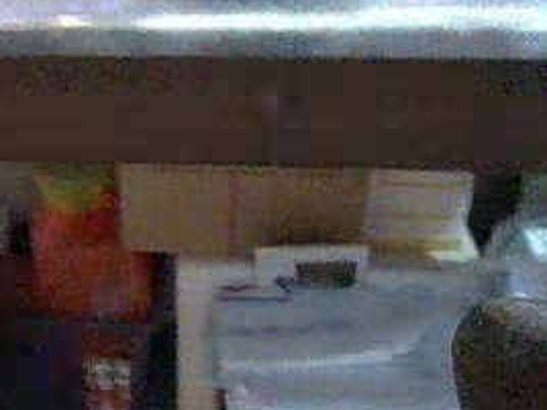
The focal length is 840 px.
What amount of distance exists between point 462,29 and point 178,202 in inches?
24.35

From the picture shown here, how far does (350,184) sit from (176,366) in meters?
0.358

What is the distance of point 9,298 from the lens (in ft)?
3.653

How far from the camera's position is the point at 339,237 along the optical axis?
1072 mm

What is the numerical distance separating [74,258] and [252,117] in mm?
634

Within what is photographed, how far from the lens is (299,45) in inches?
17.85

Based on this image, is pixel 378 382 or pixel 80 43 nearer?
pixel 80 43

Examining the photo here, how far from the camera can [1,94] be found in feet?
1.602

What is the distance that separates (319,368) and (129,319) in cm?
31.7

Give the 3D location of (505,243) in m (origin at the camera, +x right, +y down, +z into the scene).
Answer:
(0.294, 0.052, 1.125)

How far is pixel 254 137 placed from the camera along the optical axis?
51.6 cm

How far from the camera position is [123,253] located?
3.556 feet

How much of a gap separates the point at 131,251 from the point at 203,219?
0.390ft

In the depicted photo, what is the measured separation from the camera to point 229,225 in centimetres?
104.5

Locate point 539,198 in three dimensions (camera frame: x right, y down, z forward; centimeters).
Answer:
(35.7, -0.6, 119.6)

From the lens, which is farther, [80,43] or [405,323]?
[405,323]

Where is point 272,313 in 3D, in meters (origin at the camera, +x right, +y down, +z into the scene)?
(-0.003, 0.130, 0.998)

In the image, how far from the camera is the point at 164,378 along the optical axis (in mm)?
1168

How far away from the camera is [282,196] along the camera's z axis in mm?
1034

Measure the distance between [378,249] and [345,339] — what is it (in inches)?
7.23
